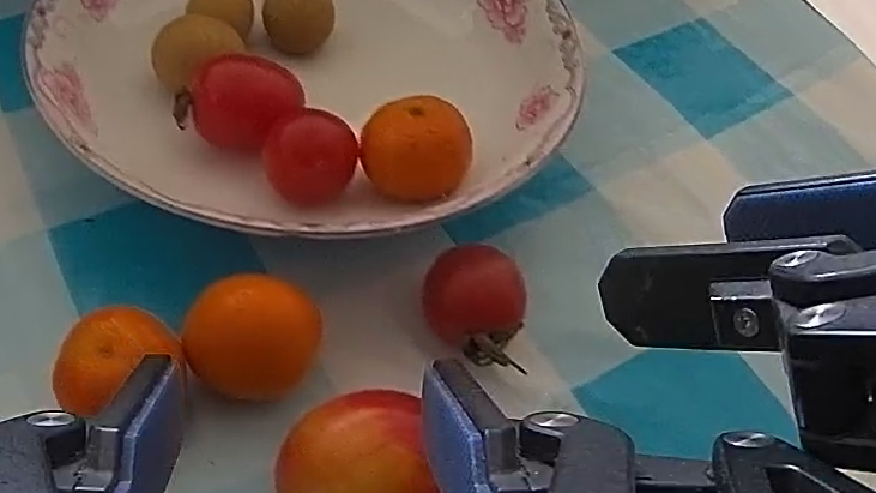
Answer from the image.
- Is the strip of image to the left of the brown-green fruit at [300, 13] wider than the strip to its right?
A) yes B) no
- B) no
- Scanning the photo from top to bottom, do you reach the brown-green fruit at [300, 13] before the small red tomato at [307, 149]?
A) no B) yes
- B) yes
